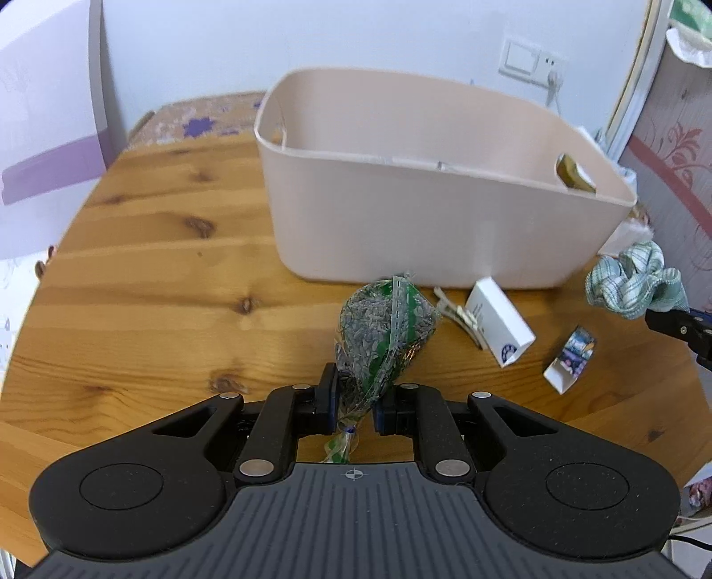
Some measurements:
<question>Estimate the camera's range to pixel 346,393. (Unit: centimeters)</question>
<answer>12.3cm</answer>
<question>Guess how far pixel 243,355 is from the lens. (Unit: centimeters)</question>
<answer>21.4cm</answer>
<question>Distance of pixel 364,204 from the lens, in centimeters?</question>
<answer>18.0cm</answer>
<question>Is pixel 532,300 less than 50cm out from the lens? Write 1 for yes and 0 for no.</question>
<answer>1</answer>
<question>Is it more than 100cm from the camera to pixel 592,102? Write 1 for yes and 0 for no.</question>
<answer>0</answer>
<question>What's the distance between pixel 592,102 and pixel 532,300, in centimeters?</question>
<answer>71.2cm</answer>
